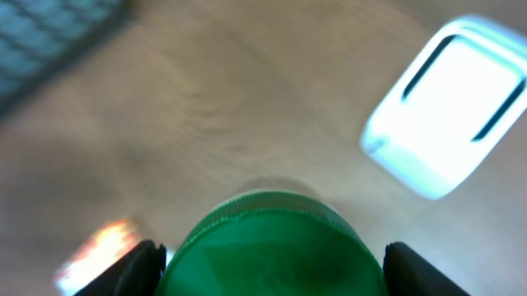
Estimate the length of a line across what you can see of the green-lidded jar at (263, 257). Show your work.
True span ≈ 4.8 cm
Endpoints: (173, 257), (373, 257)
Span in the image = 373 − 173 = 200 px
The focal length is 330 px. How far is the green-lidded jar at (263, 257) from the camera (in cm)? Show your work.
Distance from the camera = focal length × true span ÷ span in the image = 330 × 4.8 ÷ 200 = 7.9 cm
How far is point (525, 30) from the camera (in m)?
0.305
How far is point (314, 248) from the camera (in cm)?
8.0
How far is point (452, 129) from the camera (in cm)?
25.4
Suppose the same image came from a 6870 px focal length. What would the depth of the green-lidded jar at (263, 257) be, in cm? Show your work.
Distance from the camera = focal length × true span ÷ span in the image = 6870 × 4.8 ÷ 200 = 164.9 cm
